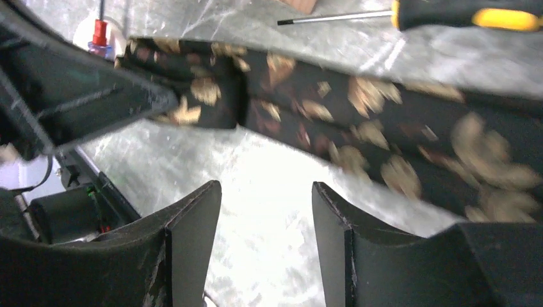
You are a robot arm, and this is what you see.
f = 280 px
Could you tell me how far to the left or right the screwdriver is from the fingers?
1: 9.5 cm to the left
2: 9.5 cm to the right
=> 2
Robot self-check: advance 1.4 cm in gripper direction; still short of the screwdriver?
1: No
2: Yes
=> 2
